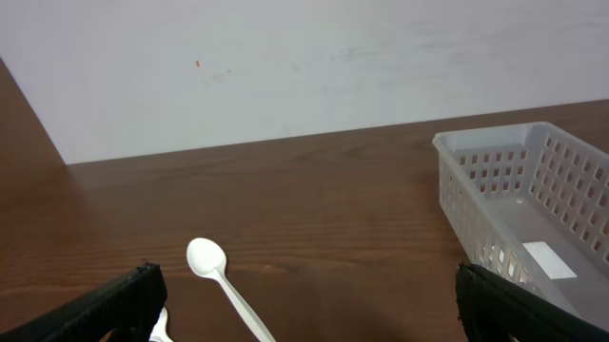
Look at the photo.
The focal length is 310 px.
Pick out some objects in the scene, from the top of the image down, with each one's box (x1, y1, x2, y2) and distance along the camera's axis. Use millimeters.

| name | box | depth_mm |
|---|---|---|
| gray plastic basket | [433, 123, 609, 331] | 368 |
| white plastic spoon | [187, 238, 275, 342] | 337 |

